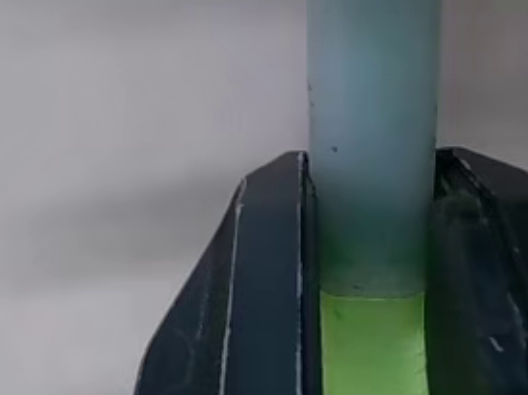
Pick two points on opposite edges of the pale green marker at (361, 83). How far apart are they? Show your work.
True size ≈ 1.4 cm
Opposite edges: (309, 83), (436, 83)
Size in the image = 436 − 309 = 127 px
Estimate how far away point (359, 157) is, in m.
0.08
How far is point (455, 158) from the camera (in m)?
0.09
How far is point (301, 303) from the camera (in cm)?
6.4
